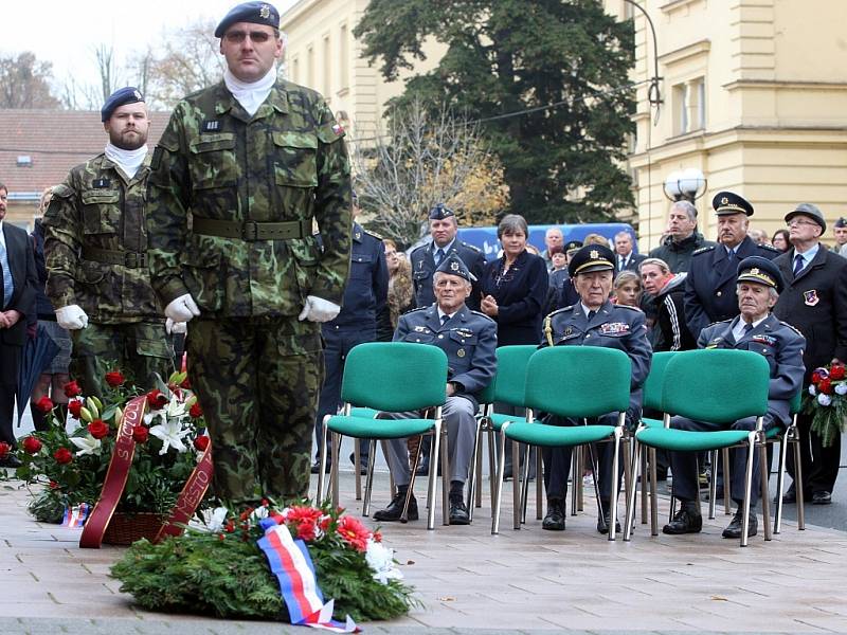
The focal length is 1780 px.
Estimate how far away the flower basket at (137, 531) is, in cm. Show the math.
Endpoints: (106, 529), (160, 529)
Physical span ≈ 24.7 cm
Apparent span = 160 - 106 = 54 px
Depth = focal length * physical span / apparent span = 1780 * 24.7 / 54 = 814.2 cm
